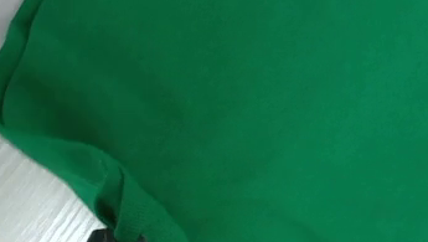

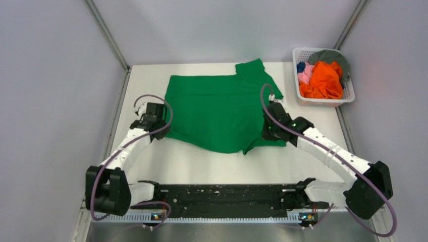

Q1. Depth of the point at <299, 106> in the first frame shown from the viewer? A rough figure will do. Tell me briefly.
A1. Maybe 234 mm.

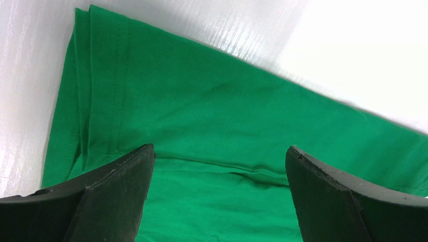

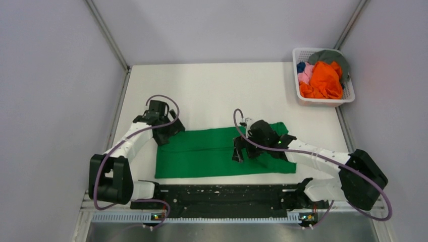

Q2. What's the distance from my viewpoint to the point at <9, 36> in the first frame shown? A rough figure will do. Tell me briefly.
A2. Its depth is about 180 mm.

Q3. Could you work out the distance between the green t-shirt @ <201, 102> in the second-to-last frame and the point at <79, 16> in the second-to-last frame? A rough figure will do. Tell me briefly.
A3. It's about 98 mm.

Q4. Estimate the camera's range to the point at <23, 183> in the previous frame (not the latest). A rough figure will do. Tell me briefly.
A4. Depth: 178 mm.

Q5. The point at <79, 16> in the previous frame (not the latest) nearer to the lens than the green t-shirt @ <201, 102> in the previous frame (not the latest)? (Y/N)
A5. Y

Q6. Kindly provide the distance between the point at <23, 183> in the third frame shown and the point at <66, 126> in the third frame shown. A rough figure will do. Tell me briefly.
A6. Looks like 64 mm.

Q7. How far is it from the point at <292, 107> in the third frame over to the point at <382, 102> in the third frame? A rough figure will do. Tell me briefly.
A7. I get 121 mm.

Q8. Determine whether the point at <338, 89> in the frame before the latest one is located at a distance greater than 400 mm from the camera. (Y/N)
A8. N

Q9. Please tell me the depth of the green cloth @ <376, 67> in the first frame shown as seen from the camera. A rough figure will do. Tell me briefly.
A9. Maybe 246 mm.

